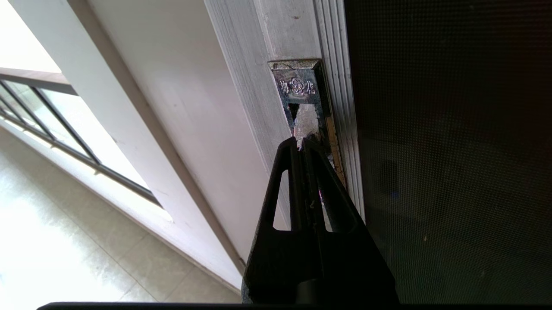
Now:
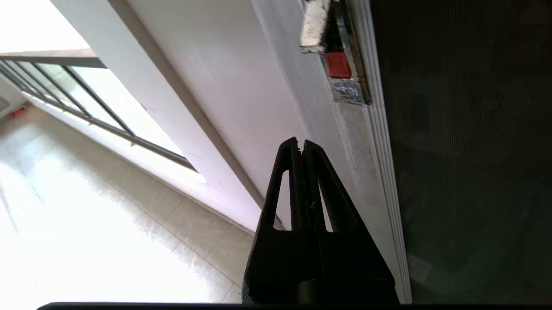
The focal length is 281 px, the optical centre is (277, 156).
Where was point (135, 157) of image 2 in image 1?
[97, 185]
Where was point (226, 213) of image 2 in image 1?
[191, 254]
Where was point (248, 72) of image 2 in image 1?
[226, 120]
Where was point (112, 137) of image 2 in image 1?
[75, 163]
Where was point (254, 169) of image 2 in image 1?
[224, 214]
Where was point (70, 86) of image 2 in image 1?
[35, 105]
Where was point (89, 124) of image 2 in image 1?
[52, 146]
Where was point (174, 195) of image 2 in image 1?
[136, 230]
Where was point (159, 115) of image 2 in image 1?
[129, 149]
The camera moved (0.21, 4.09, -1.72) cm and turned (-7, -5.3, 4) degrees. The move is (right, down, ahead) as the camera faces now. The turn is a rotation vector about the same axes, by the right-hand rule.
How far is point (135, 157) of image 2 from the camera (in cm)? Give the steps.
Match in image 1: (97, 185)
Lens distortion: small
With the camera's turn undone = (97, 185) rotated by (7, 5.3, -4) degrees = (134, 161)
Disparity in y = 161 - 157 = 4 px, too small to triangulate
Depth ~ 257.7 cm
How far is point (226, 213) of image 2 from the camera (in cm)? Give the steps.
Match in image 1: (191, 254)
Lens distortion: small
With the camera's turn undone = (191, 254) rotated by (7, 5.3, -4) degrees = (227, 220)
Disparity in y = 220 - 213 = 7 px, too small to triangulate
Depth ~ 186.1 cm
